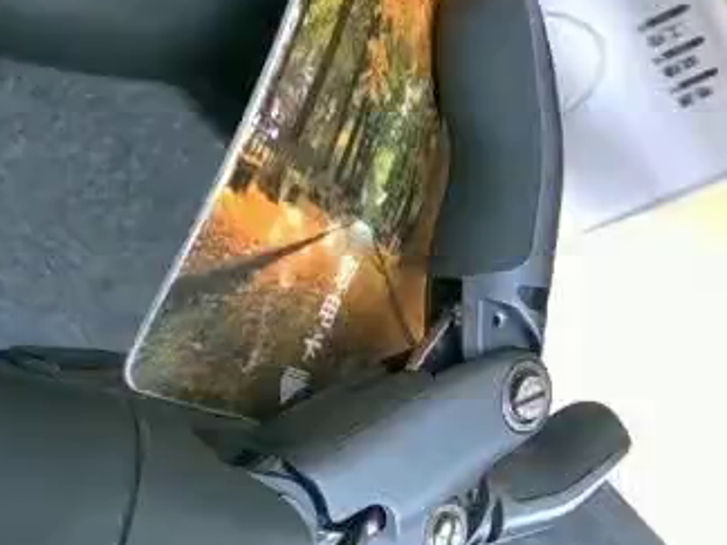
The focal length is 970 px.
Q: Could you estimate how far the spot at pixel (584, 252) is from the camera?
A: roughly 9.7 inches
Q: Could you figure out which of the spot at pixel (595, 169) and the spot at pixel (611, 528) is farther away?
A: the spot at pixel (611, 528)
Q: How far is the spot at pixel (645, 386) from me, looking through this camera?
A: roughly 11.7 inches
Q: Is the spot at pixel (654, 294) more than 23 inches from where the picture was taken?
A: no
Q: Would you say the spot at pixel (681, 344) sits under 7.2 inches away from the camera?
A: no
